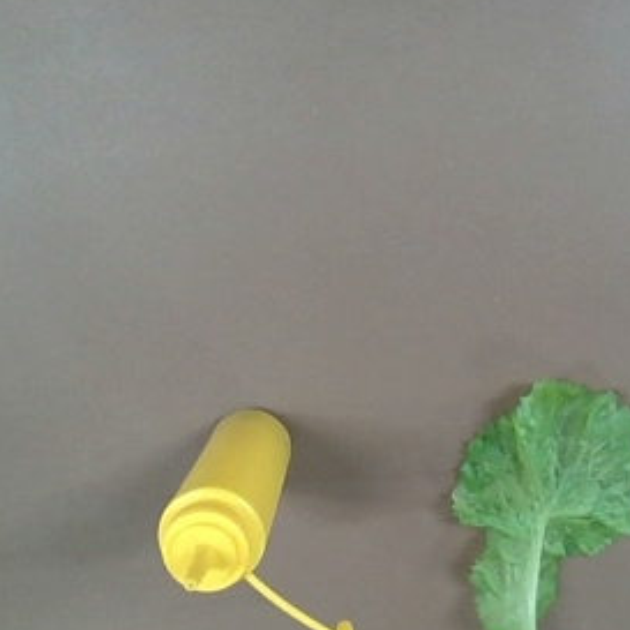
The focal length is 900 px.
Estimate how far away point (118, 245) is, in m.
0.499
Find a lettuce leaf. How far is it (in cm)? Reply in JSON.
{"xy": [564, 488], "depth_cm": 51.2}
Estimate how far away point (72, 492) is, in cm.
53.4
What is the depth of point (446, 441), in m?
0.526
